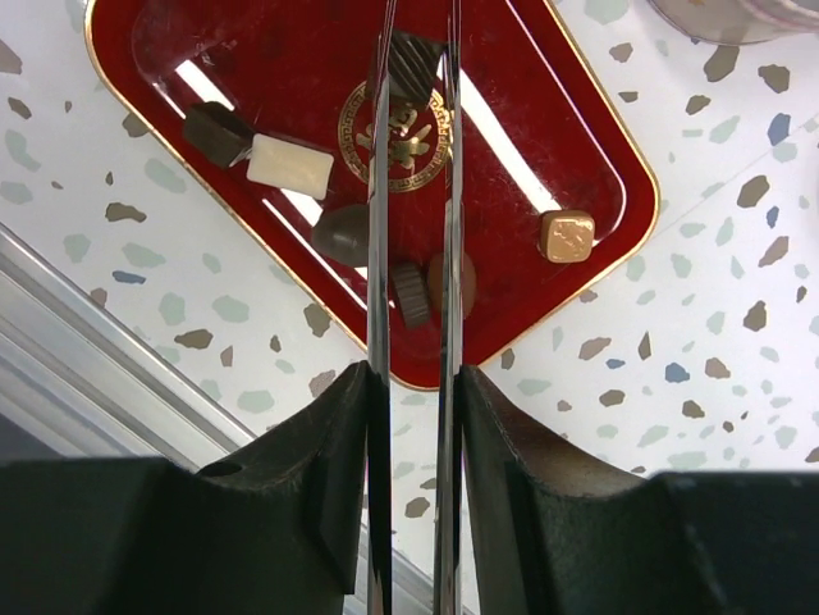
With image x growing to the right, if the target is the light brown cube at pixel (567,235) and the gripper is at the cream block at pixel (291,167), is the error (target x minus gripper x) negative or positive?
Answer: Positive
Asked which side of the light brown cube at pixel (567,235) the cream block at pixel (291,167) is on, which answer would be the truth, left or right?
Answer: Left
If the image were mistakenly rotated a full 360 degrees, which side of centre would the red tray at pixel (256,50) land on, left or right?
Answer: Left
